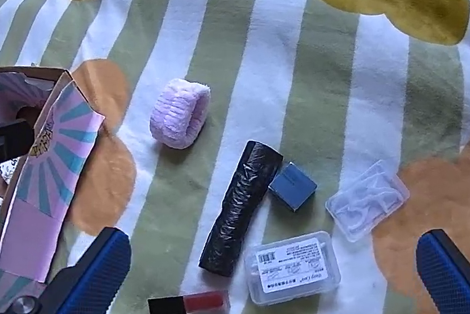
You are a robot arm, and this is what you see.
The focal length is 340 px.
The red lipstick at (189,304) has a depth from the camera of 30.2 cm.
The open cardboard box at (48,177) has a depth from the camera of 32.3 cm.
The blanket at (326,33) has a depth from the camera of 41.0 cm.
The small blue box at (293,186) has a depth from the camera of 34.0 cm.
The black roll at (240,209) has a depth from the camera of 34.2 cm.
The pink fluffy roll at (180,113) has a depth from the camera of 37.1 cm.
